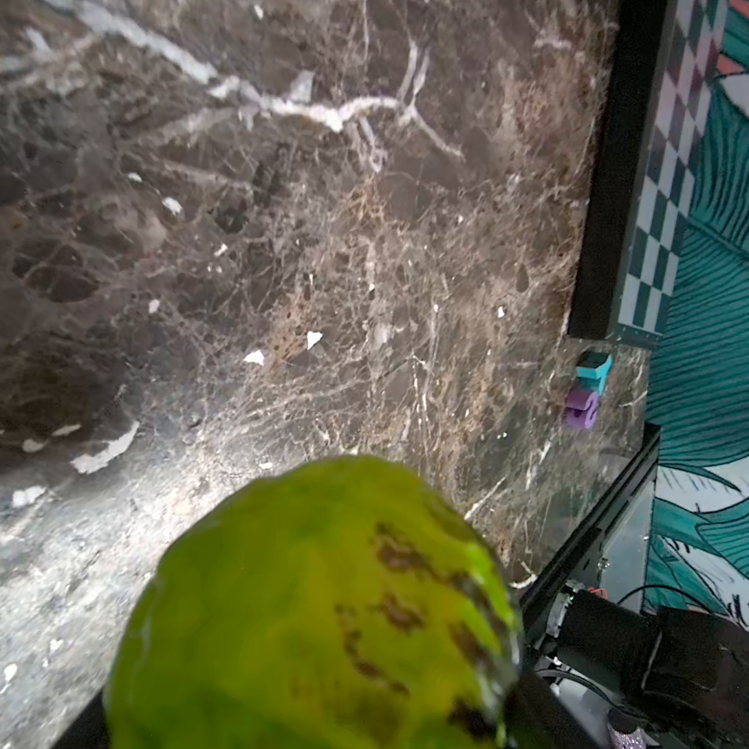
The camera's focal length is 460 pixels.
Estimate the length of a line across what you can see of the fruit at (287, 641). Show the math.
Actual span ≈ 6.3 cm
Edges: (122, 641), (516, 641)
Apparent span = 516 - 122 = 394 px
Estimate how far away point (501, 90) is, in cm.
24.4
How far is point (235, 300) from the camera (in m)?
0.161
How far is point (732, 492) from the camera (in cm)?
55.7
